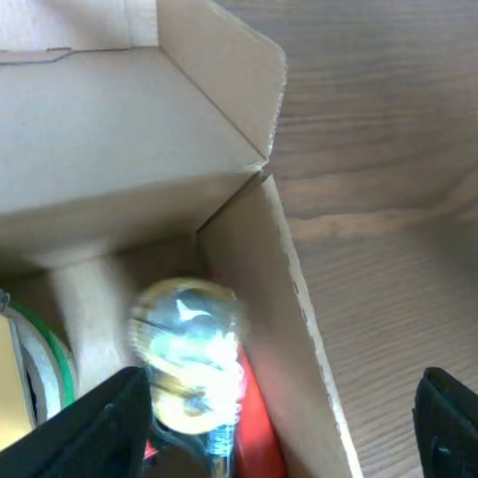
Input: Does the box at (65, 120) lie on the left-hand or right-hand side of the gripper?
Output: Pretty sure it's left.
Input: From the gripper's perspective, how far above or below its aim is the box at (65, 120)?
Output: 43 mm up in the tool frame.
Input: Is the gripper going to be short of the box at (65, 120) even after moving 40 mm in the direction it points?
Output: Yes.
